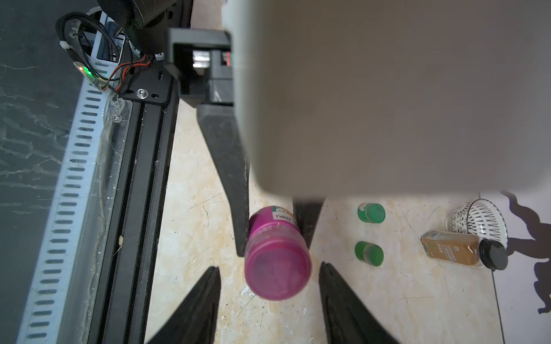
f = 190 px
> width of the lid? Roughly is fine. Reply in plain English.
It measures about 3 centimetres.
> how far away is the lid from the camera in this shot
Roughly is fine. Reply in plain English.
It's 9 centimetres away.
